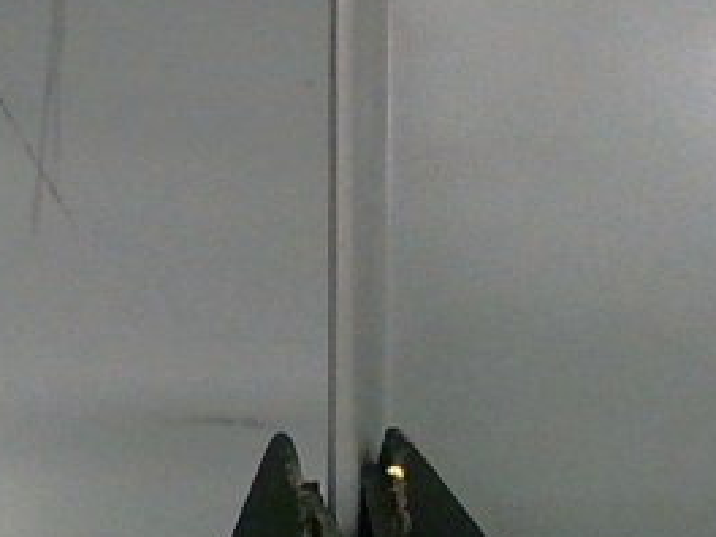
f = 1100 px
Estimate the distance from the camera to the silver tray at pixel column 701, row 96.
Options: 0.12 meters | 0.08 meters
0.12 meters
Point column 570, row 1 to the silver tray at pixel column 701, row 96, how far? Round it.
0.02 meters
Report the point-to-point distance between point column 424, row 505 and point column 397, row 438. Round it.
0.01 meters
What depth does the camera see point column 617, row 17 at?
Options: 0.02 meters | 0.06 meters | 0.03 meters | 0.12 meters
0.12 meters
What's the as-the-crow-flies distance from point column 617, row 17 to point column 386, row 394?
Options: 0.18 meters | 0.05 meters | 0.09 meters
0.05 meters
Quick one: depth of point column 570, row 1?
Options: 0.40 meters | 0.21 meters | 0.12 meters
0.12 meters
